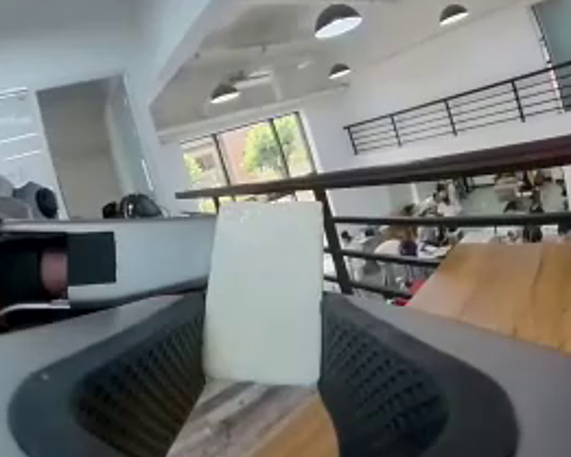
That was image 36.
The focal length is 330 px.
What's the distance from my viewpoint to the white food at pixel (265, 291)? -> 0.12 m
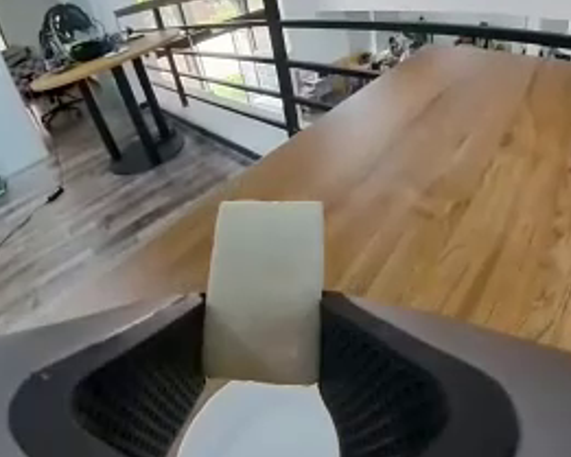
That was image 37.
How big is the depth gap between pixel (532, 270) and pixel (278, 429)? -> 0.04 m
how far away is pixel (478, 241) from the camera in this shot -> 0.28 m
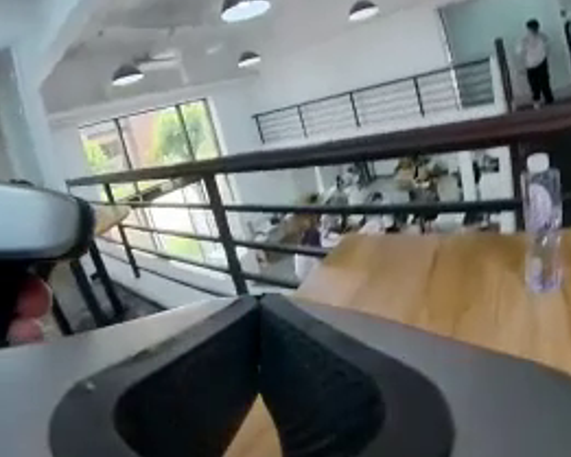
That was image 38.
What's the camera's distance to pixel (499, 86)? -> 4.15 m
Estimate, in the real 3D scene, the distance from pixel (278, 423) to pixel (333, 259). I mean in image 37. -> 0.15 m
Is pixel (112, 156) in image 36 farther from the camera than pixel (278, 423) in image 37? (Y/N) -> Y
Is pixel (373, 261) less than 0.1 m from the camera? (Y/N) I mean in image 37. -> N
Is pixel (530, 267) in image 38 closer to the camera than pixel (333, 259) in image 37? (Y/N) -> N
